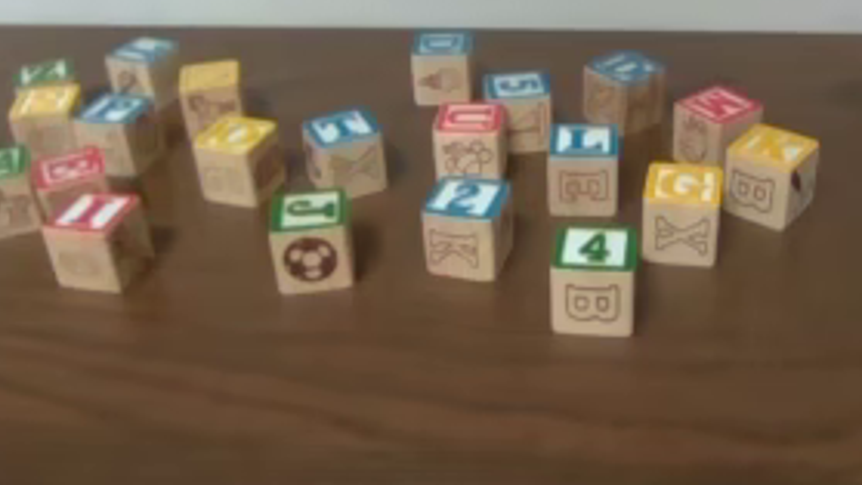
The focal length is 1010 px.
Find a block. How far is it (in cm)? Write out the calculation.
Pixel: (594, 273)
Edges: (594, 227), (594, 335)
Size in pixels = 335 - 227 = 108 px
Physical size ~ 4.0 cm
Distance from the camera = focal length * physical size / size in pixels = 1010 * 4.0 / 108 = 37.4 cm
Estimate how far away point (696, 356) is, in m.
0.363
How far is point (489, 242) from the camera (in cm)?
39.7
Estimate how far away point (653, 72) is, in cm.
49.7
